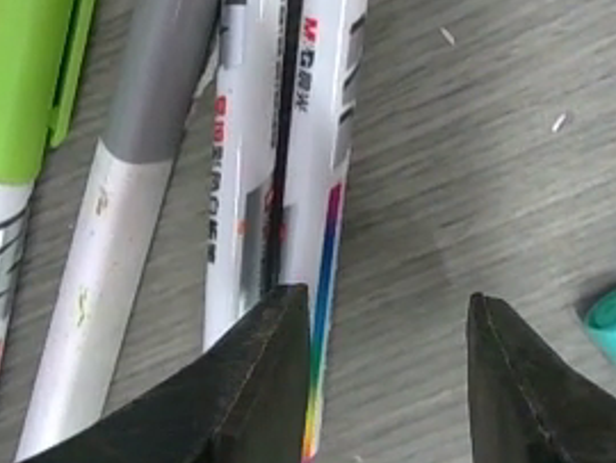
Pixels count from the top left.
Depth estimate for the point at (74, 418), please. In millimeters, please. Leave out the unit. 170
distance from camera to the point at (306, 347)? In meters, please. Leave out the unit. 0.139
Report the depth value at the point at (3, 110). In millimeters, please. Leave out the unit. 145
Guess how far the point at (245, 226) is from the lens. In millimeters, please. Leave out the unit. 152
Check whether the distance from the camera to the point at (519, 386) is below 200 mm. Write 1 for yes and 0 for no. 1
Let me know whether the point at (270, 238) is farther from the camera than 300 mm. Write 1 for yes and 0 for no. 0
